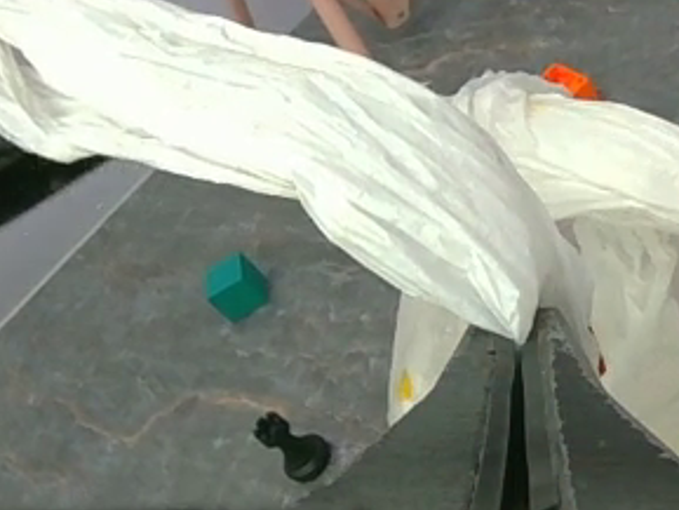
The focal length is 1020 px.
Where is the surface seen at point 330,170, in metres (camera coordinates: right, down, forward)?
(-0.001, -0.012, 0.145)

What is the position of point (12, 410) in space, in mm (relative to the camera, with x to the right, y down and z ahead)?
(-200, 97, 692)

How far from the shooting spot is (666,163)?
16.6cm

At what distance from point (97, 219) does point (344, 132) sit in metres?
0.715

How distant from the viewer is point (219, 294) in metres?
0.606

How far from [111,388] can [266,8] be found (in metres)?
0.362

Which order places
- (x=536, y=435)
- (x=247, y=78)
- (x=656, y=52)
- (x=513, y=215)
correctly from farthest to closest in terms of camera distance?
(x=656, y=52)
(x=247, y=78)
(x=513, y=215)
(x=536, y=435)

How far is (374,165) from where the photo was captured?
14.3 centimetres

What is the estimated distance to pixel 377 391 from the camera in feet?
1.701

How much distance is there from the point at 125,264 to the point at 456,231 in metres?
0.609

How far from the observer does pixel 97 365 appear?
0.669m

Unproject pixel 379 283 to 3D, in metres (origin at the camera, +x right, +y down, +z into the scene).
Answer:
(0.024, 0.015, 0.570)

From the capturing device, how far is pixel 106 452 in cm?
61.2

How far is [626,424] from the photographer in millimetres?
95

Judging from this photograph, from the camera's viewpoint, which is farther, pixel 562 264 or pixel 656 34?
pixel 656 34

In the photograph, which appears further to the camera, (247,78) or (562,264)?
(247,78)

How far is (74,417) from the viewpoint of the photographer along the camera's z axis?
2.135 feet

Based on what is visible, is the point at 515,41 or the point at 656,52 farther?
the point at 515,41

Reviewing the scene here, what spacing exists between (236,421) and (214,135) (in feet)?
1.393

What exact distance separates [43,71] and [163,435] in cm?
43.9

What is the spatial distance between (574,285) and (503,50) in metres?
0.525

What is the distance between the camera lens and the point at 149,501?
56.5 centimetres

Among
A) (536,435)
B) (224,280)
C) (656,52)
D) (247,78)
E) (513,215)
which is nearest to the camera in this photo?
(536,435)
